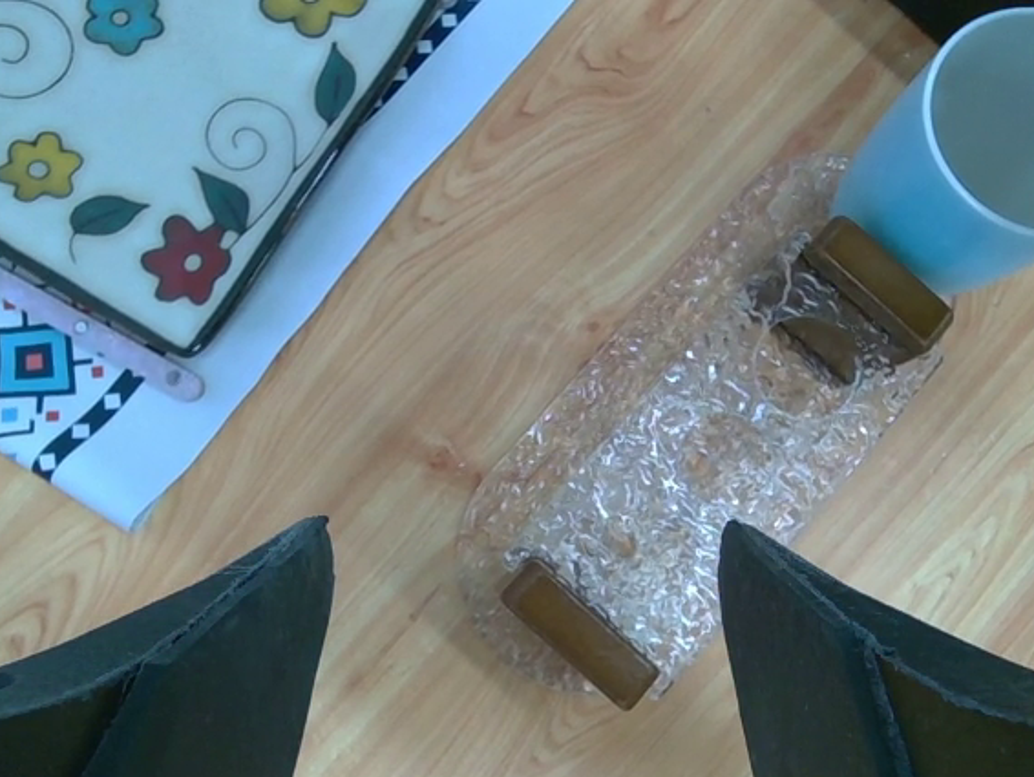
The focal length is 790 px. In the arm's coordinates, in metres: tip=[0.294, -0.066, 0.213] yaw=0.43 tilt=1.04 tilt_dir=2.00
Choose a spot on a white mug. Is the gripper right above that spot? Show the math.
White mug: pixel (1020, 99)
Where the gripper would land: (522, 551)
Gap right in the image: about 0.183 m
Gap up in the image: about 0.167 m
Image right, in the arm's axes = (cos(yaw), sin(yaw)) = (cos(0.43), sin(0.43)) = (0.909, 0.417)
Image up, in the arm's axes = (-sin(yaw), cos(yaw)) = (-0.417, 0.909)
Move = gap right * image right + gap up * image up = 0.183 * (0.909, 0.417) + 0.167 * (-0.417, 0.909) = (0.097, 0.228) m
New position = tip + move = (0.294, -0.066) + (0.097, 0.228) = (0.391, 0.162) m
Length of the move = sqrt(0.097^2 + 0.228^2) = 0.248 m
Lined up (within 0.02 m)? 0.248 >= 0.02, so no
